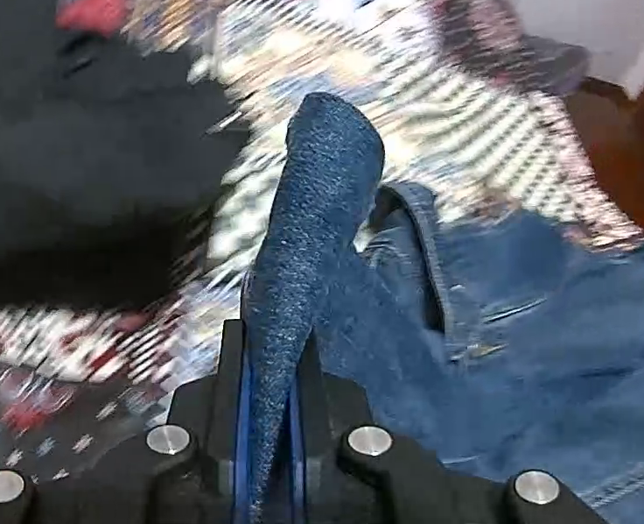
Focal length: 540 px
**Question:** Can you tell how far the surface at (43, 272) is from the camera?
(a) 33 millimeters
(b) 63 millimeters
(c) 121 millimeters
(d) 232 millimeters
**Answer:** d

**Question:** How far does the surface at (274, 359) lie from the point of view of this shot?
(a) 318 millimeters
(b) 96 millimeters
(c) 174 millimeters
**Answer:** b

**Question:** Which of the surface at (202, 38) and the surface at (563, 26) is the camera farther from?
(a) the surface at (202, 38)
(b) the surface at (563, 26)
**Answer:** b

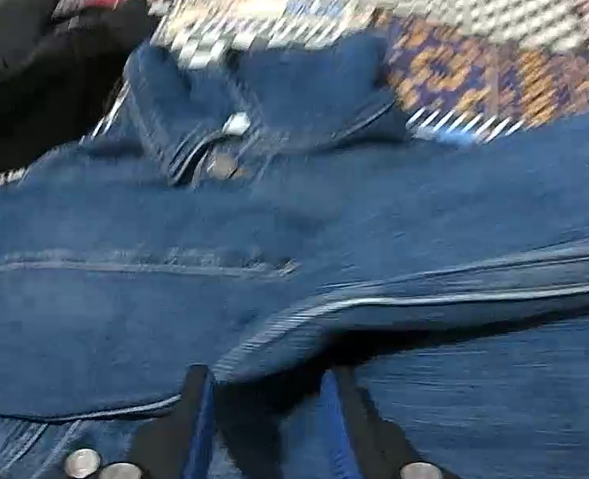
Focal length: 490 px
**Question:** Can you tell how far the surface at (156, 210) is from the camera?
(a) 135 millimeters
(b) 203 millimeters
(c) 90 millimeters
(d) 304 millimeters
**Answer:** d

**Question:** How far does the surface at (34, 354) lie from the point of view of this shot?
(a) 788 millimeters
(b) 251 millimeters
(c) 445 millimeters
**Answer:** b

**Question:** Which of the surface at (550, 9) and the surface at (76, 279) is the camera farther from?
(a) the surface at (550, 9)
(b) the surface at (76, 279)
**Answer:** a

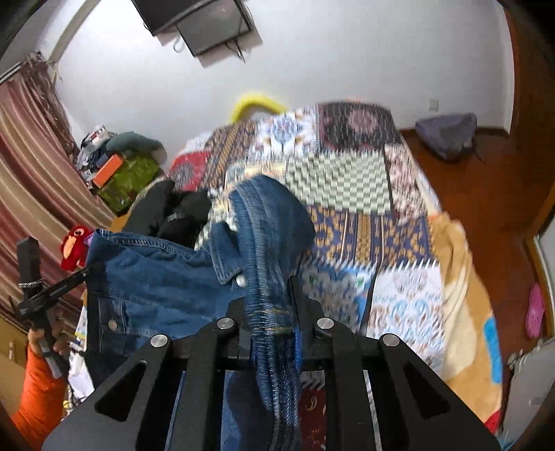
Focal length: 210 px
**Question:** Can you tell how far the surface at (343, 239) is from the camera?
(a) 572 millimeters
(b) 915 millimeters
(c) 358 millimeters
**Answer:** c

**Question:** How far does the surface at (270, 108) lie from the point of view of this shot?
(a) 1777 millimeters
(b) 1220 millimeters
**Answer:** b

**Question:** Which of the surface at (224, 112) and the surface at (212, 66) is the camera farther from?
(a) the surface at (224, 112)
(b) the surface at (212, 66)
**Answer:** a

